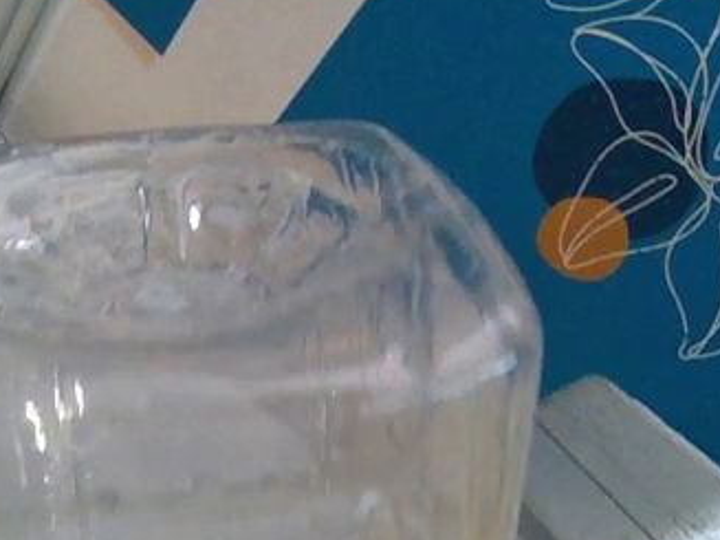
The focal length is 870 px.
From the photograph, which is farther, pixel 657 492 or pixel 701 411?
pixel 701 411

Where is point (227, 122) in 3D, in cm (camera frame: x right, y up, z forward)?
(-10.8, 11.9, 71.0)

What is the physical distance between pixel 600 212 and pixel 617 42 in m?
0.110

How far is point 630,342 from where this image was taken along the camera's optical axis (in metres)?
0.632

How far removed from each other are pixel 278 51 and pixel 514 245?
0.231 m

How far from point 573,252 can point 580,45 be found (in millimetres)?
139

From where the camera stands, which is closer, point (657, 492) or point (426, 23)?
point (657, 492)

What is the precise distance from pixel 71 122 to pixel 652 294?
505 millimetres

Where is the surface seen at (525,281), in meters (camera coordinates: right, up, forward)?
(0.120, -0.009, 0.650)

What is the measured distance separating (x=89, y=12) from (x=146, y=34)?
6.0 centimetres

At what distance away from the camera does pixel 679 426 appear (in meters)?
0.635

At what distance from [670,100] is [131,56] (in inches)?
16.50

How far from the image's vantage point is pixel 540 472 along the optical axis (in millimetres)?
123

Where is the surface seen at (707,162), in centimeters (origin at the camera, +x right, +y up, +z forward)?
(22.0, 6.7, 58.4)

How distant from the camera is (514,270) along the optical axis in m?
0.648

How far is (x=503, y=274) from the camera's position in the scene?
0.646 m

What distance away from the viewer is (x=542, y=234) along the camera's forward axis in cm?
63.7

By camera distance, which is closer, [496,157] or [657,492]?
[657,492]

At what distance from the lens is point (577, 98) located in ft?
1.984

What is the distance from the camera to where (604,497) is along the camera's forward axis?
0.116 meters

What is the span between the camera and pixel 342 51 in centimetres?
65.8
